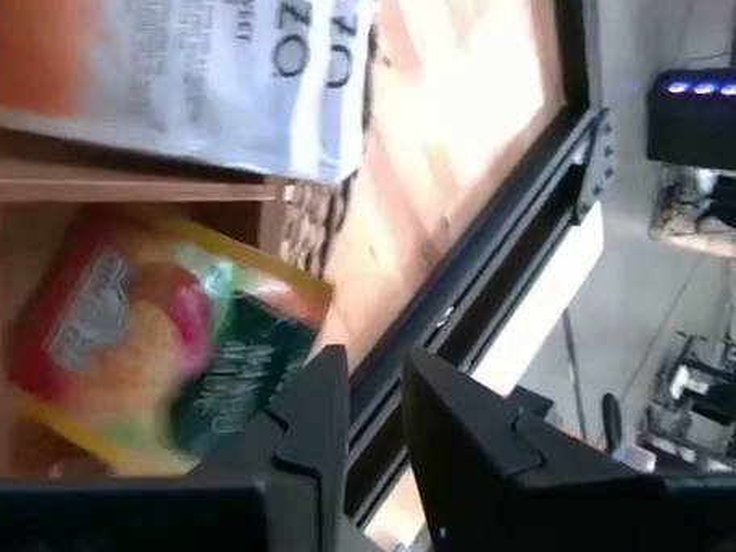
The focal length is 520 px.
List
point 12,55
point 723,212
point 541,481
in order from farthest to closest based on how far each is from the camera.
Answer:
point 723,212 → point 12,55 → point 541,481

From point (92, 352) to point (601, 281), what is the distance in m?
3.357

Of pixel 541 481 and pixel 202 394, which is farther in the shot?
pixel 202 394

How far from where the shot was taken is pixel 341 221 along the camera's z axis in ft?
0.767

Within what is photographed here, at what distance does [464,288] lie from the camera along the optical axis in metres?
0.306

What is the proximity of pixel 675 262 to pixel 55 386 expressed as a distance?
4.702 meters

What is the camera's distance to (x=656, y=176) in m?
3.456

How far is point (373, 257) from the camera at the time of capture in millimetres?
264

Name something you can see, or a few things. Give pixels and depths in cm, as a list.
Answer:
- tea sachet (155,363): 12.9 cm

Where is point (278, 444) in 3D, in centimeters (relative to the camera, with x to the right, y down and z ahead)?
(-1.1, 2.1, 6.3)

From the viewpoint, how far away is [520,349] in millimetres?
439

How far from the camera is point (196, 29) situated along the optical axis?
11.5 centimetres

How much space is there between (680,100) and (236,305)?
3.501 m

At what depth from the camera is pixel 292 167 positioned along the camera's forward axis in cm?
12.7

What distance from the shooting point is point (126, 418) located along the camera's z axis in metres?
0.129

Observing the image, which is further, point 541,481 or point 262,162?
point 262,162

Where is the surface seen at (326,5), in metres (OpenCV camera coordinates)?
(-0.010, -0.062, 0.119)

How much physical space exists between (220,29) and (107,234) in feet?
0.188
